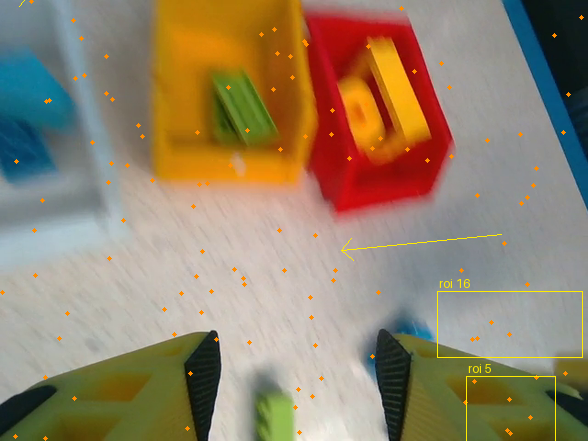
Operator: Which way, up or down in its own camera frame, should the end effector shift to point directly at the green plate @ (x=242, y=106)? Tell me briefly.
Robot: Shift up, then it points at the green plate @ (x=242, y=106).
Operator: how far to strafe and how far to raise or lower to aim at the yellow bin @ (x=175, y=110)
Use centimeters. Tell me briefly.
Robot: Approximately 11.2 centimeters to the left and 1.5 centimeters up.
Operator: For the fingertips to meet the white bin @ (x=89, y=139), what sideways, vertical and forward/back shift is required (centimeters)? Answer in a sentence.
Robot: That's 12.9 centimeters to the left, 1.8 centimeters up and 14.5 centimeters forward.
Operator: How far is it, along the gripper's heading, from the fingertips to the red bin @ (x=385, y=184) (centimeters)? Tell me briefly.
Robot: 25.1 centimeters more.
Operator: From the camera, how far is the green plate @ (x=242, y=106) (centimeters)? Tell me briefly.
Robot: About 31.1 centimeters.
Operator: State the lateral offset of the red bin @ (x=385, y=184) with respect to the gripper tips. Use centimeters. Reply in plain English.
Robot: 8.0 centimeters to the right to line up with the red bin @ (x=385, y=184).
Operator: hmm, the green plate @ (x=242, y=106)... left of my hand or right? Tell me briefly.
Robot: It's left for the green plate @ (x=242, y=106).
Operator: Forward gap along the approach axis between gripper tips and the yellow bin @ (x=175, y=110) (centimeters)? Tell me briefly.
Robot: Something like 26.0 centimeters.
